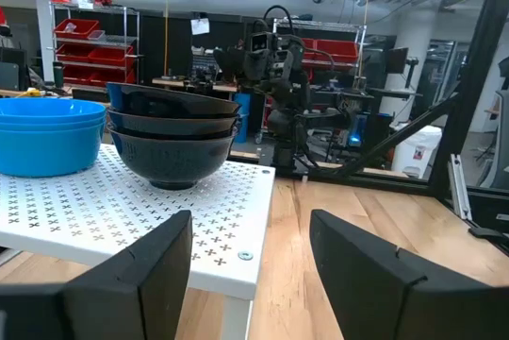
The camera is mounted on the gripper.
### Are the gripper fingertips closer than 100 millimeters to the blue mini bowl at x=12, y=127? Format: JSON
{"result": false}

